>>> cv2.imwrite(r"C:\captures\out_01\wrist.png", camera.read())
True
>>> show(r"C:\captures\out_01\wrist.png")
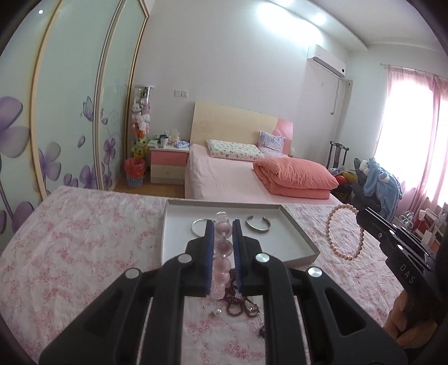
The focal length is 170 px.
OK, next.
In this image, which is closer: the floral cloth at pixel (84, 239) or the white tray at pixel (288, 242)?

floral cloth

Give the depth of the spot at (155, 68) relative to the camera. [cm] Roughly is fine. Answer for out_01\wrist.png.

172

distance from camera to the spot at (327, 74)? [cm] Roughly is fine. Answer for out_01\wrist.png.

215

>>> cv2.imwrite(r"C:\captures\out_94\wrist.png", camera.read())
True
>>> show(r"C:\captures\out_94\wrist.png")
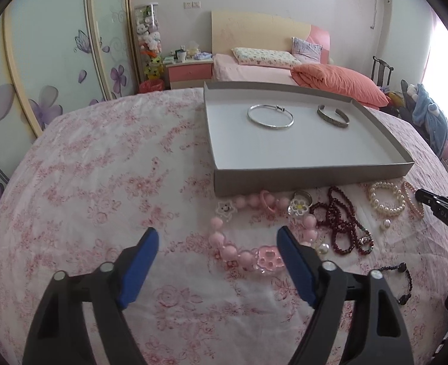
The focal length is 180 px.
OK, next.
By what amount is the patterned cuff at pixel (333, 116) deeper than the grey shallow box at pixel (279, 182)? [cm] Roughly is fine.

13

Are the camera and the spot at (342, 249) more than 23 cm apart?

No

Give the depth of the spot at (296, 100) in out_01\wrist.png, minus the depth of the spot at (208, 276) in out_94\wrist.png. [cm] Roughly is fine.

216

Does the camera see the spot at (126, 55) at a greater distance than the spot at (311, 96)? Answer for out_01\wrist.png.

No

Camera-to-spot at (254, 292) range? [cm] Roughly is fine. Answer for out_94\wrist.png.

11

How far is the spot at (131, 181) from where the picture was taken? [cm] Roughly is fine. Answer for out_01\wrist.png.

182

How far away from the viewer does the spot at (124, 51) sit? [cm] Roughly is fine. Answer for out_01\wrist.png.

117

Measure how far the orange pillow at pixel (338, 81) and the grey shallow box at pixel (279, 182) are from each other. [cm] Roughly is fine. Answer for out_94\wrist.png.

122

